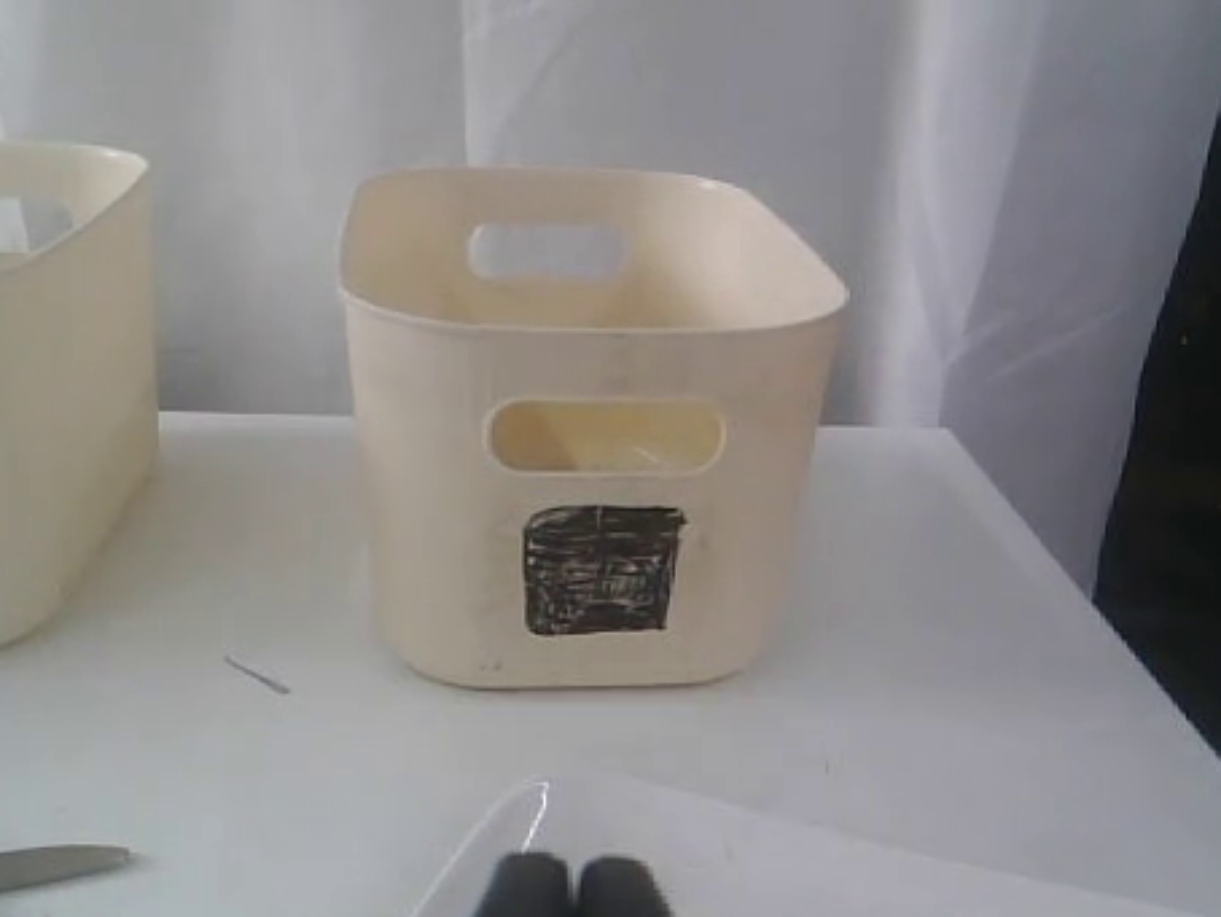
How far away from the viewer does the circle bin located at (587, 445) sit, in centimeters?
63.2cm, roughly.

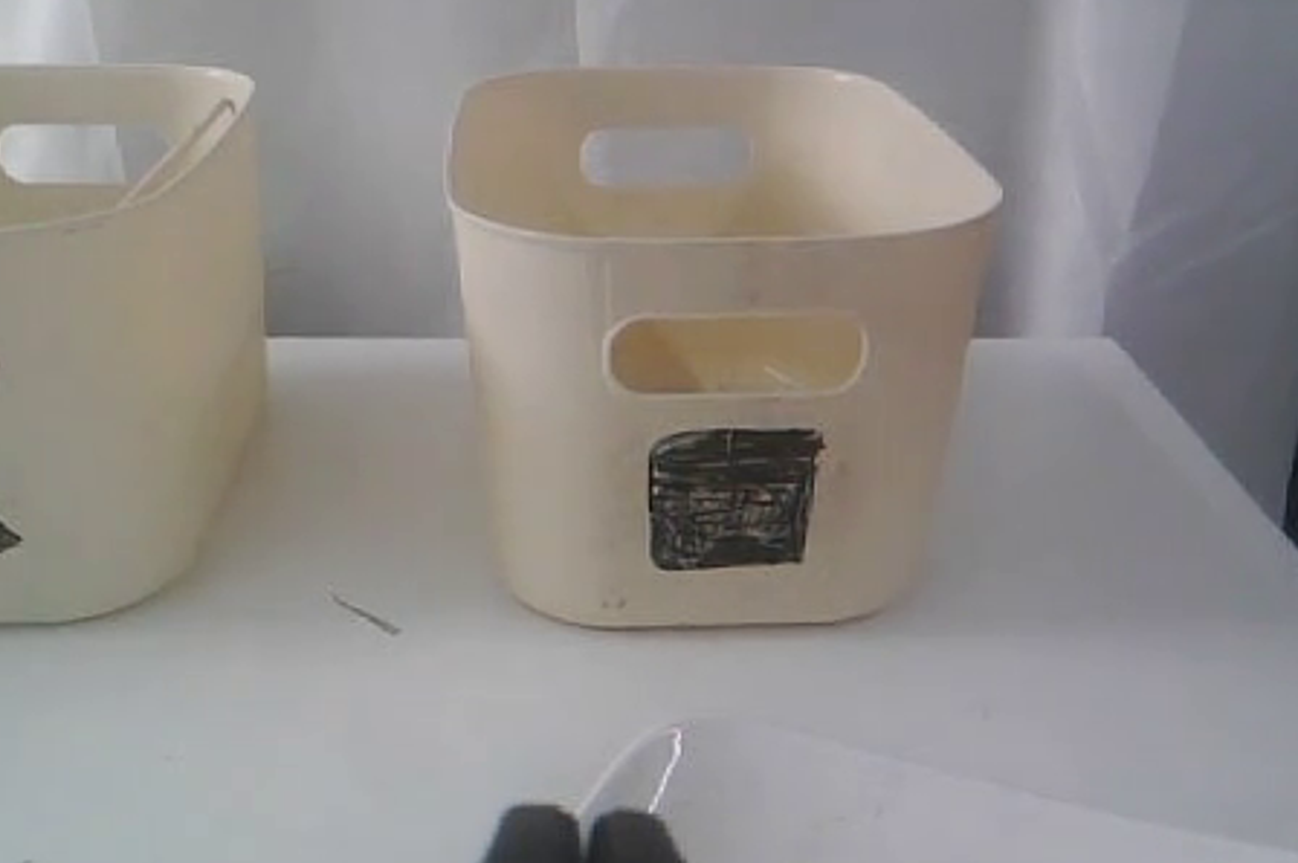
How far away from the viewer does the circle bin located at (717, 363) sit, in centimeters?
47.7cm, roughly.

